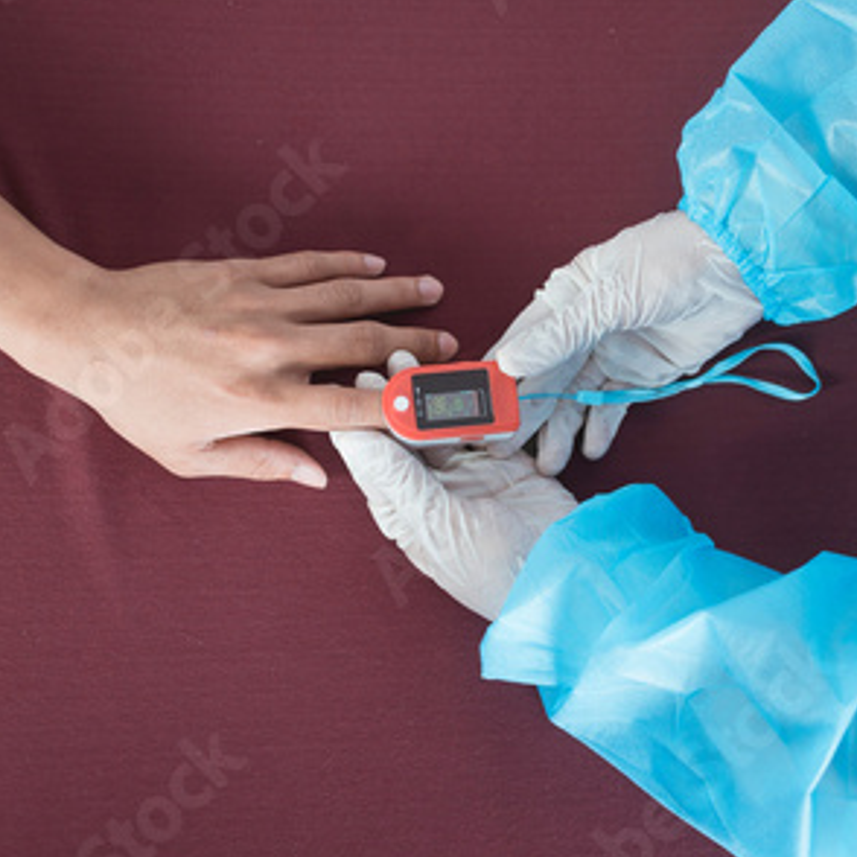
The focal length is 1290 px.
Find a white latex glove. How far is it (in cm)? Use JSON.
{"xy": [622, 330], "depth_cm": 63.0}
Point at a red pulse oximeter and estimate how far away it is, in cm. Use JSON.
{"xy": [453, 403], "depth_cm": 58.3}
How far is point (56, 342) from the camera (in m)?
0.575
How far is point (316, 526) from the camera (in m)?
0.626
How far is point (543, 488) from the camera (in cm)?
62.5
